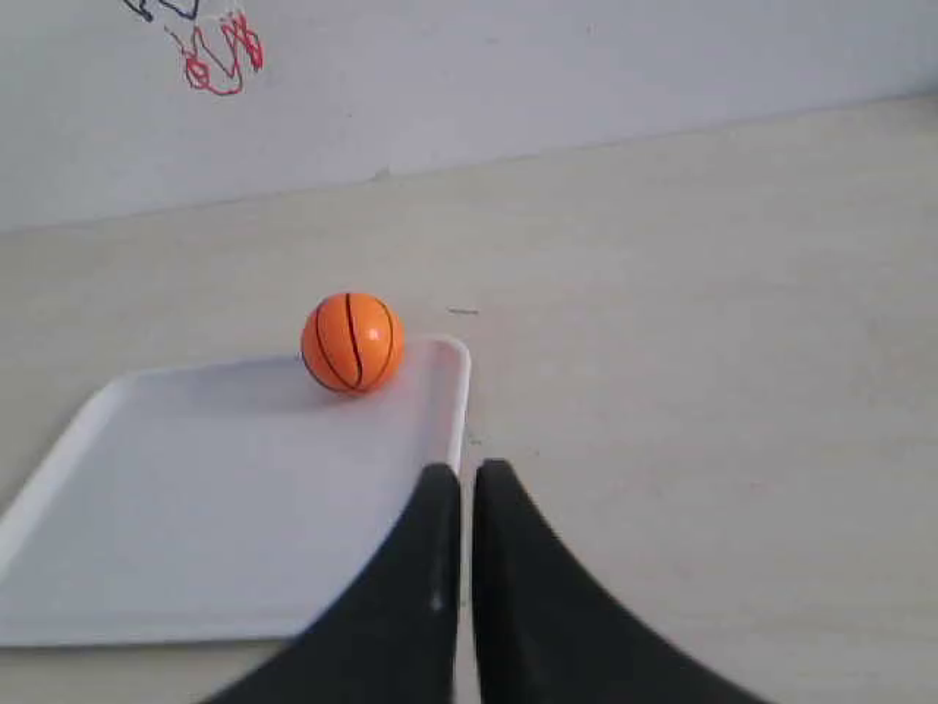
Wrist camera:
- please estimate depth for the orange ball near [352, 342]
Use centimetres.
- 39.6 cm
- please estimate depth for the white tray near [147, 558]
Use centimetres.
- 36.5 cm
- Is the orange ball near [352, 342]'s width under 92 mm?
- Yes
